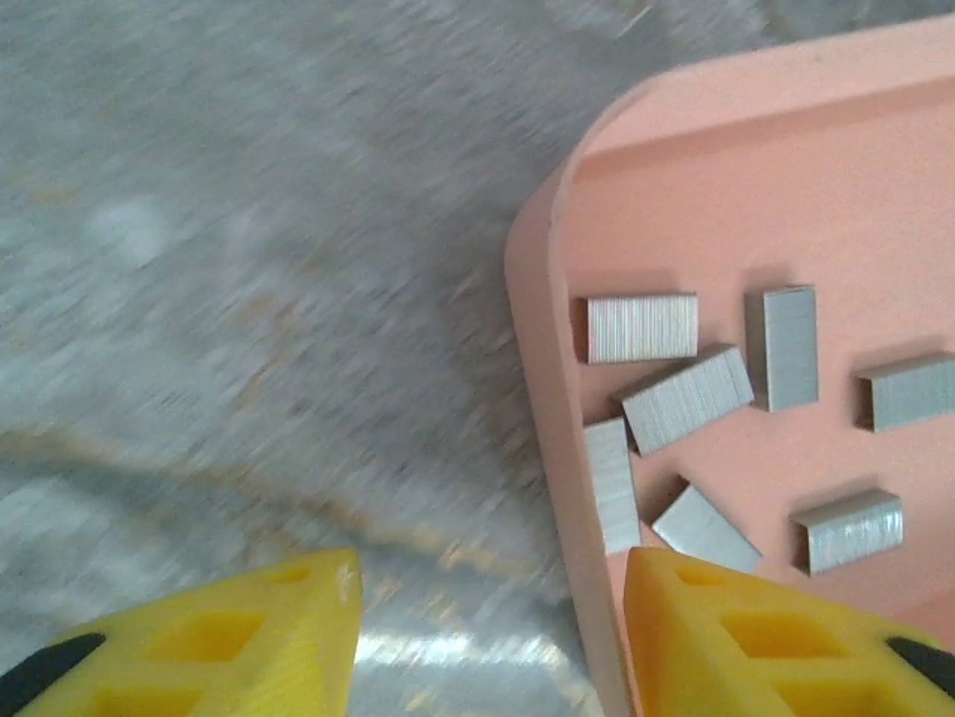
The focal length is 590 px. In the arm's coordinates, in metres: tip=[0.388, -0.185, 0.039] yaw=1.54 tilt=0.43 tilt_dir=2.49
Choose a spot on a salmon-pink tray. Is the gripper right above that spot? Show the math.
Salmon-pink tray: pixel (702, 196)
Spot straight below the gripper: (463, 527)
Offset right in the picture ≈ 0.045 m
Offset up in the picture ≈ 0.063 m
Picture right, in the arm's axes = (cos(yaw), sin(yaw)) = (cos(1.54), sin(1.54)) = (0.031, 1.000)
Picture up, in the arm's axes = (-sin(yaw), cos(yaw)) = (-1.000, 0.031)
Move = offset right · picture right + offset up · picture up = 0.045 · (0.031, 1.000) + 0.063 · (-1.000, 0.031) = (-0.062, 0.047) m
Target = tip + move = (0.388, -0.185) + (-0.062, 0.047) = (0.326, -0.138) m
Length of the move = √((-0.062)² + 0.047²) = 0.078 m
Lined up (within 0.02 m)? 0.078 ≥ 0.02, so no
